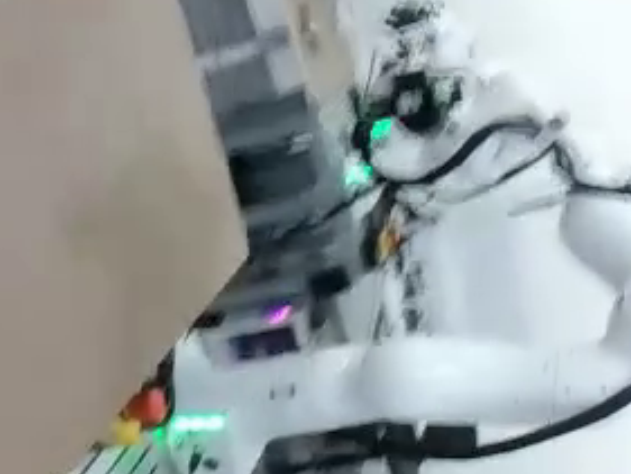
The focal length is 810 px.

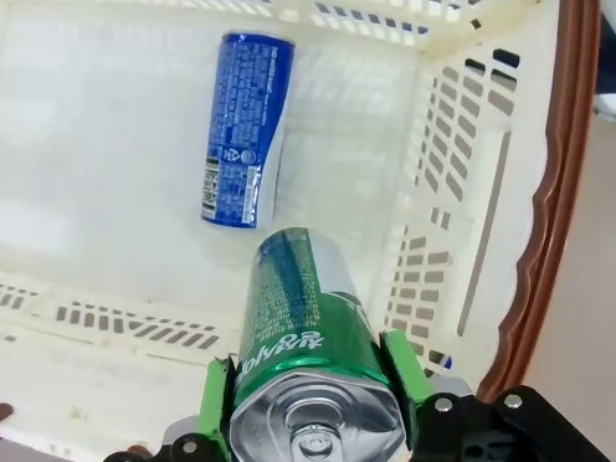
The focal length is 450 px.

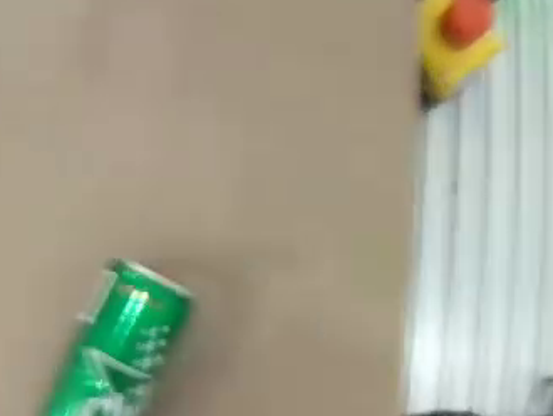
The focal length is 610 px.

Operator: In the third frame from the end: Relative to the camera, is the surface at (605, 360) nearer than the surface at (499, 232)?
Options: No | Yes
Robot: Yes
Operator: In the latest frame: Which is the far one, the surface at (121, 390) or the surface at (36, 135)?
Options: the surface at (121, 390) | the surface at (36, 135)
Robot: the surface at (36, 135)
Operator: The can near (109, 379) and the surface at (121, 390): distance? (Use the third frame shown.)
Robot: 0.8 cm
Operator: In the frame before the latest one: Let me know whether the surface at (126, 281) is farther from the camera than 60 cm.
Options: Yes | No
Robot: No
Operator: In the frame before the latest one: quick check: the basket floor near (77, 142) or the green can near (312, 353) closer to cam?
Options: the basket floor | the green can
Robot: the green can
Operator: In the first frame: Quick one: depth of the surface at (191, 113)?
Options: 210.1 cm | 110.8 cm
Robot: 110.8 cm
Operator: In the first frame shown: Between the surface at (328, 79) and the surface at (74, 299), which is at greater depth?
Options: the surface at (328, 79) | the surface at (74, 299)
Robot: the surface at (328, 79)
